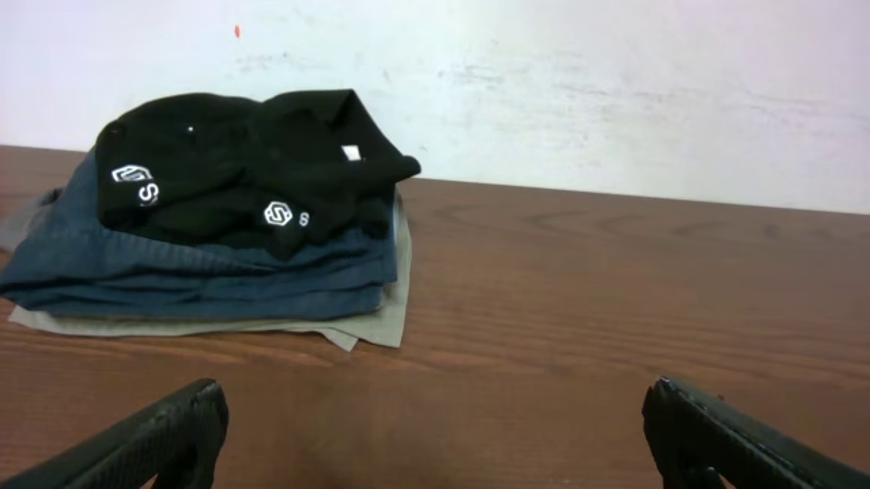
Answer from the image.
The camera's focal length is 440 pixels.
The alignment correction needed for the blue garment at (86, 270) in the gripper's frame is 227 mm to the left and 67 mm down.
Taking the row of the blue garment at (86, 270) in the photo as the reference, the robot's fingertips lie below it.
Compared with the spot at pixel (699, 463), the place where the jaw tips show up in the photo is higher.
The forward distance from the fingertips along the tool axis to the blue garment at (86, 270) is 175 mm.
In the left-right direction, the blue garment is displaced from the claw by 227 mm to the left.
